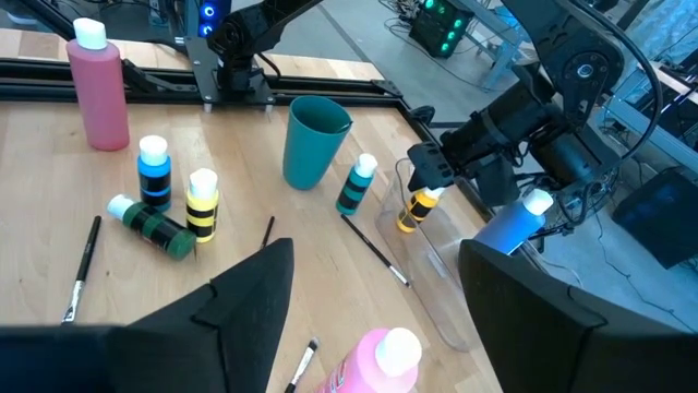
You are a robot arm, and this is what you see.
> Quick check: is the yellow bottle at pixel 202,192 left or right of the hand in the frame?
Left
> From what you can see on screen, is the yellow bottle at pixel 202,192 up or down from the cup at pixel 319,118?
Down
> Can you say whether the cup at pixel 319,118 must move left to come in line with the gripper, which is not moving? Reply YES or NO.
NO
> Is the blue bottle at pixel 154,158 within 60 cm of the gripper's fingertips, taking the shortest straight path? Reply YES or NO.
YES
